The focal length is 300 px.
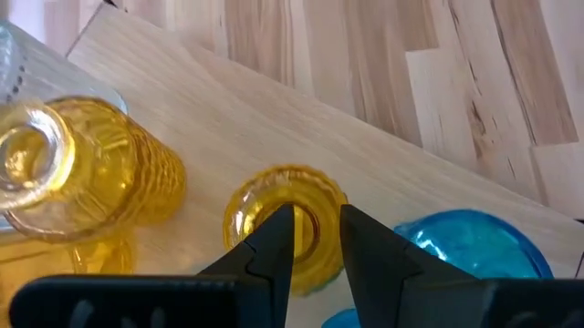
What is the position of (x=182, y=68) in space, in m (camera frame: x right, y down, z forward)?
(-0.086, -0.076, 0.228)

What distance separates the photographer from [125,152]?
0.139 metres

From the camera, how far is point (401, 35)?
0.903 ft

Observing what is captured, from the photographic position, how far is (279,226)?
3.30 inches

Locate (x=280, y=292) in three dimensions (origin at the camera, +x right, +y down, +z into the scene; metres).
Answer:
(-0.003, 0.029, 0.067)

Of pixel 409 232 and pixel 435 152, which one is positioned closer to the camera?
pixel 409 232

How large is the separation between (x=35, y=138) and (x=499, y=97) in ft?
1.068

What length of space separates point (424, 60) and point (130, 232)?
0.931 feet

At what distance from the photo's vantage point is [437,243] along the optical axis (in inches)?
4.71

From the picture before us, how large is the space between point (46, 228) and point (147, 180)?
0.149 ft

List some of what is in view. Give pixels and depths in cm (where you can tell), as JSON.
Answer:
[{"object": "shelf board", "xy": [301, 128], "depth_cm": 21.7}, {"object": "amber vase", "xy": [319, 195]}]

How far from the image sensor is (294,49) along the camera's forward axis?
277mm

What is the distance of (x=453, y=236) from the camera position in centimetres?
11.9

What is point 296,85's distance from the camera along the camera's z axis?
0.271m

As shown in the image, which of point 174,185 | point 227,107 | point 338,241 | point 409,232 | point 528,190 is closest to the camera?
point 338,241

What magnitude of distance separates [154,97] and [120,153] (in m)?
0.104

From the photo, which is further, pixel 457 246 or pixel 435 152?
pixel 435 152

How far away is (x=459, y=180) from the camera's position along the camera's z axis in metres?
0.206
